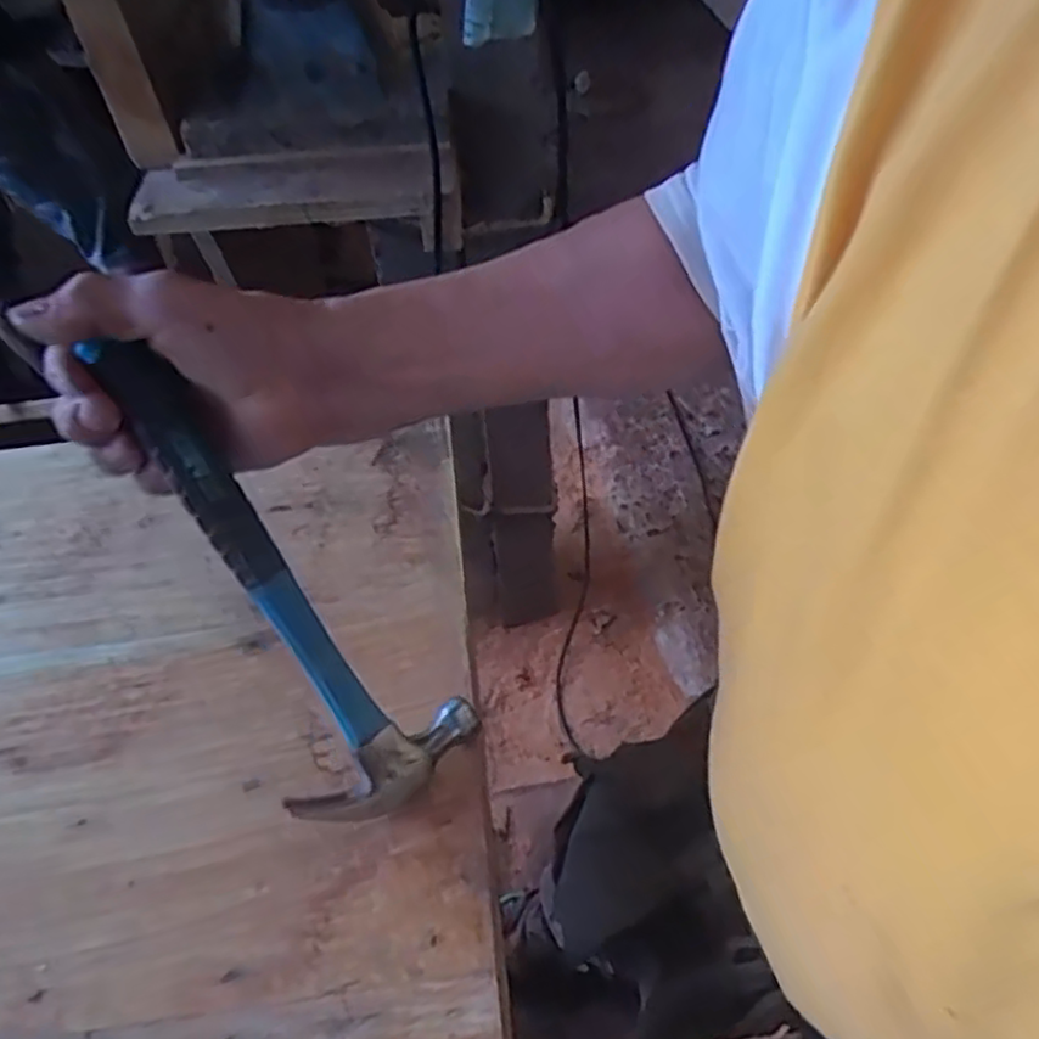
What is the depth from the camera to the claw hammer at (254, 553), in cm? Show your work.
Edges: (77, 345), (441, 756)
Real size across the line of sight ≈ 26.7 cm
Apparent size = √((441 − 77)² + (756 − 345)²) = 549 px
Focal length ≈ 810 px
Distance = focal length × real size ÷ apparent size = 810 × 26.7 ÷ 549 = 39.4 cm
